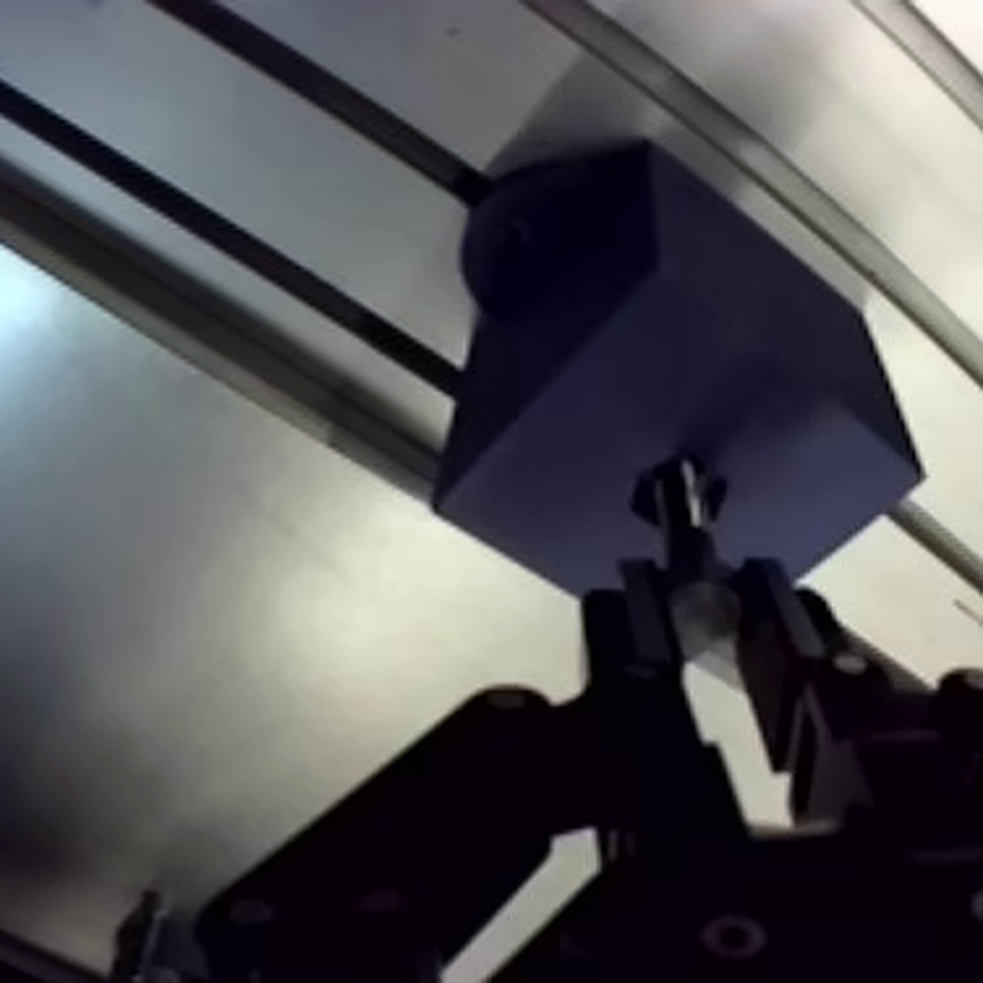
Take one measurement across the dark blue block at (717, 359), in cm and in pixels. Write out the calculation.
Real size ≈ 9.6 cm
Endpoints: (466, 380), (873, 346)
Size in the image = √((873 − 466)² + (380 − 346)²) = 408 px
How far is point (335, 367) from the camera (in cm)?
27.5
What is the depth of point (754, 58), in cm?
21.0
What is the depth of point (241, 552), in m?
0.306
